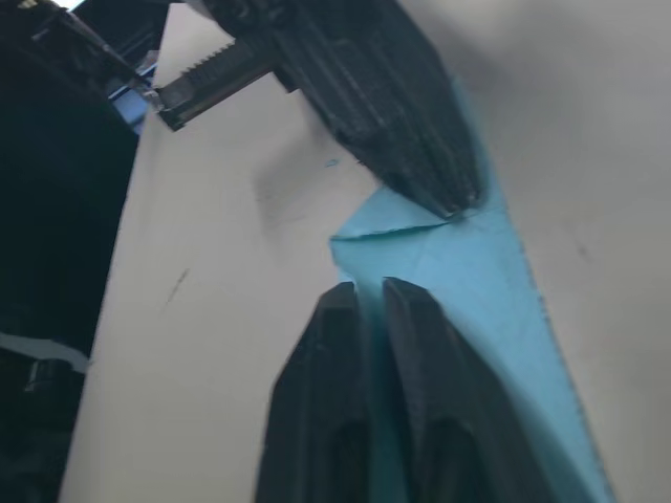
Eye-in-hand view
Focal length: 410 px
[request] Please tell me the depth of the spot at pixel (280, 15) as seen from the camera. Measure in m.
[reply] 0.107 m
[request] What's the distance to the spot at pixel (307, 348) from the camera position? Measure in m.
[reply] 0.072 m
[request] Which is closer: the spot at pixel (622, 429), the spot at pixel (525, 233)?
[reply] the spot at pixel (622, 429)
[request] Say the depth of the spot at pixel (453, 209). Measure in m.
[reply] 0.101 m
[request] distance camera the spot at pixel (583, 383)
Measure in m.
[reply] 0.077 m
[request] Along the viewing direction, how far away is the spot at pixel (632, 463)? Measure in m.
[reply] 0.069 m
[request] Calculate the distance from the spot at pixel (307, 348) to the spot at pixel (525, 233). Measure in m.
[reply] 0.059 m
